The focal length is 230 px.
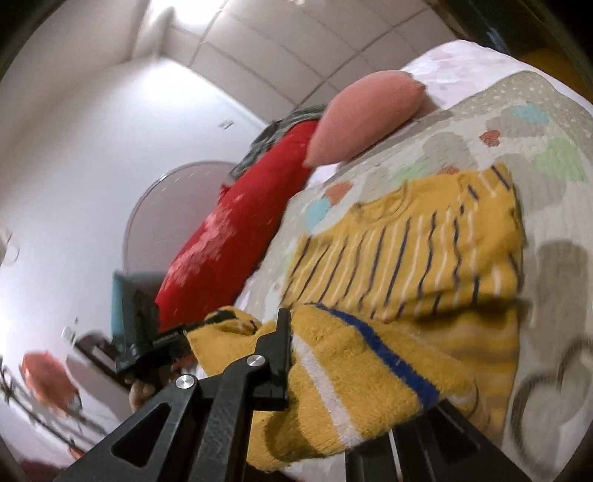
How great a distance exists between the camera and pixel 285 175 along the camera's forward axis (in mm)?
817

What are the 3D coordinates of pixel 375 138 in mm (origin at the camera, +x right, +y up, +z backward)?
(224, 312, -525)

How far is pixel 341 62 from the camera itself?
1413 mm

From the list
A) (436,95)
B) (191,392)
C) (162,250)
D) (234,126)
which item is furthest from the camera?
(234,126)

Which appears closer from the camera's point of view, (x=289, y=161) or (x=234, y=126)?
(x=289, y=161)

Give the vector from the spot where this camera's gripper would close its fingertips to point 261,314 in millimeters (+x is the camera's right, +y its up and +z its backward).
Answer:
(-72, -100, -385)

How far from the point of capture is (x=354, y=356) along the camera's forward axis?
3.21 inches

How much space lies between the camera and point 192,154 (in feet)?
5.440

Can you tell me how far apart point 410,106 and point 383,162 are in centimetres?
17.0

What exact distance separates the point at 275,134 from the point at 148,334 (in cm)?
122.4

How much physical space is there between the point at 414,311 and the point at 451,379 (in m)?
0.160

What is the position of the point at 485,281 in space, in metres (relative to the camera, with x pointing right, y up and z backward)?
(0.173, -0.023, -0.148)

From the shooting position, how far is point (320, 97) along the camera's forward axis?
1780 millimetres

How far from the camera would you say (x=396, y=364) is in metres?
0.073

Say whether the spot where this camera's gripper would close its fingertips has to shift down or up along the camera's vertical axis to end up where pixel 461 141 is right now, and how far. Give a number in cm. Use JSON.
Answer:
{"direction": "up", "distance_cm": 24.0}

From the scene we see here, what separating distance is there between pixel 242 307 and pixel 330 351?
1.934ft

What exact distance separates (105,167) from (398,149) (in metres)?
1.850

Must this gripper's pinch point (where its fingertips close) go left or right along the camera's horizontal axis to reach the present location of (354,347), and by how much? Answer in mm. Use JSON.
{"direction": "right", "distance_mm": 24}

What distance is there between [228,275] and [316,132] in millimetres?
516

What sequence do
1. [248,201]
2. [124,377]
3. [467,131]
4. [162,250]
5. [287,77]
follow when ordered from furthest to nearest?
[287,77], [162,250], [248,201], [467,131], [124,377]

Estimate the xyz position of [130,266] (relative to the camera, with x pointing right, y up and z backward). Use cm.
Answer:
(-101.7, -6.7, -117.1)

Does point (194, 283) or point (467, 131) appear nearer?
point (467, 131)

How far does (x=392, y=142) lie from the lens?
0.475m

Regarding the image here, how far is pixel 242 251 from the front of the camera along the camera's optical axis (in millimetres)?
684

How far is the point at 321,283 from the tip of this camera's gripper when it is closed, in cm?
22.5

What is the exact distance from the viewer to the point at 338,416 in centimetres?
6.0

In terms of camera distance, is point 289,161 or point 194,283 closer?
point 194,283
